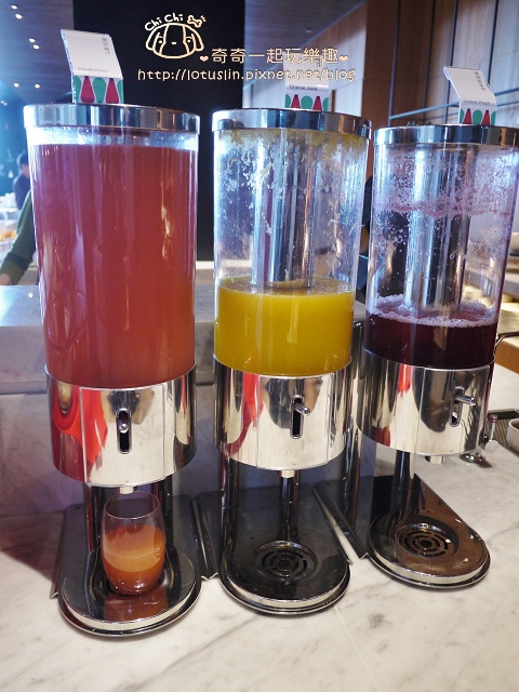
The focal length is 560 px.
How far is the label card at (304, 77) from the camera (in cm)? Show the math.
Endpoints: (313, 50), (312, 110)
Physical size ≈ 7.4 cm
Size in the image = sqrt((313 - 312)^2 + (110 - 50)^2) = 60 px
Depth = focal length * physical size / size in the image = 560 * 7.4 / 60 = 69.1 cm
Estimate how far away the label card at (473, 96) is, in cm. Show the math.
Endpoints: (464, 68), (481, 125)
Physical size ≈ 7.8 cm
Size in the image = sqrt((481 - 464)^2 + (125 - 68)^2) = 59 px
Depth = focal length * physical size / size in the image = 560 * 7.8 / 59 = 74.0 cm
